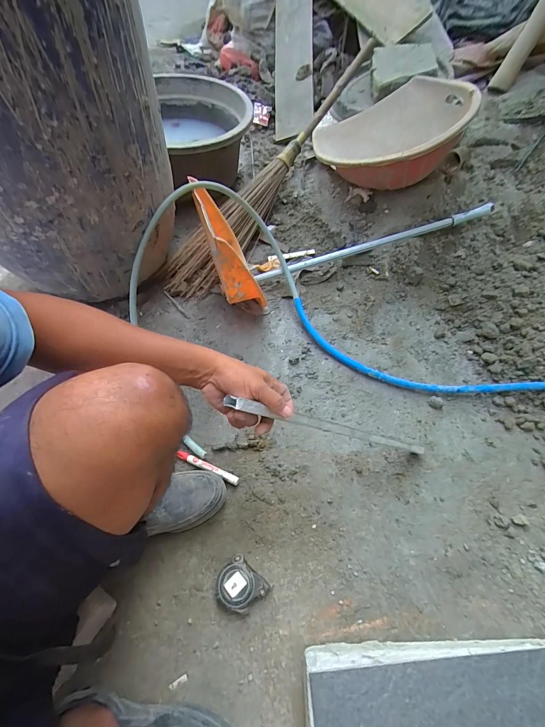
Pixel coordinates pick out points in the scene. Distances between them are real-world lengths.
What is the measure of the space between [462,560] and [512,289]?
0.733m

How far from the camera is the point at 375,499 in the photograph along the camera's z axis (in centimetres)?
65.7

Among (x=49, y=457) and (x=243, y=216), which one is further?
(x=243, y=216)

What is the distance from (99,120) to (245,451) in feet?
2.169

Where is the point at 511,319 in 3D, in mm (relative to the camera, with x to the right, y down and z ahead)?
(642, -118, 867)

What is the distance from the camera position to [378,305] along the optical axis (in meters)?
0.932

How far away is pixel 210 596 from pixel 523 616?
53.7cm

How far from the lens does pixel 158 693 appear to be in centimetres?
48.3

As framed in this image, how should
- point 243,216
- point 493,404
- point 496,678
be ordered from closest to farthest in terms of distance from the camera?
point 496,678, point 493,404, point 243,216

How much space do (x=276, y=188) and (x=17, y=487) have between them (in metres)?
1.051

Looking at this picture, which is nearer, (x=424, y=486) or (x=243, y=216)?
(x=424, y=486)

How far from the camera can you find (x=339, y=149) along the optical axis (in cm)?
106.4

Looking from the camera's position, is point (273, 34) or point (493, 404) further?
point (273, 34)

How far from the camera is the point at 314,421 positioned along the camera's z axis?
2.447 feet

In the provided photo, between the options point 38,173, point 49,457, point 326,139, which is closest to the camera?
point 49,457

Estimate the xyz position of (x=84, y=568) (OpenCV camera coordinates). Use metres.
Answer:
(-0.170, 0.185, 0.292)

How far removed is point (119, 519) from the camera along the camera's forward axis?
27.9 centimetres

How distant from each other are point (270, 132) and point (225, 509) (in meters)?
1.638

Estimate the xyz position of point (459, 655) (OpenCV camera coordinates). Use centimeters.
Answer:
(25.8, 40.4, 44.7)

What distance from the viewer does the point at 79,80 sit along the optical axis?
496 mm

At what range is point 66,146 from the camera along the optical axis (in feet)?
1.750

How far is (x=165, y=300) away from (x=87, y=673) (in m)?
0.781

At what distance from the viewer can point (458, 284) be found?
972 millimetres
